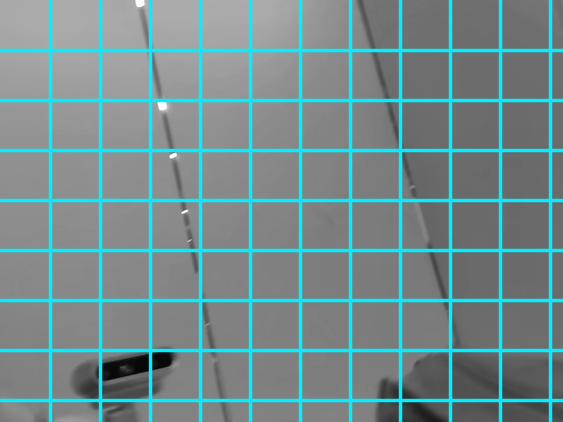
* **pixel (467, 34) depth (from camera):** 0.69 m
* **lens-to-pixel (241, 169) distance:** 0.70 m
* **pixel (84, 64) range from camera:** 0.64 m
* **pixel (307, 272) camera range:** 0.72 m
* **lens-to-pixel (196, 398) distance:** 0.63 m
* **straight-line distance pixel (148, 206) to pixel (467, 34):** 0.46 m
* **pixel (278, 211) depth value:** 0.71 m
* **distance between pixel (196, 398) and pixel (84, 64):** 0.42 m
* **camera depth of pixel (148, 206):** 0.64 m
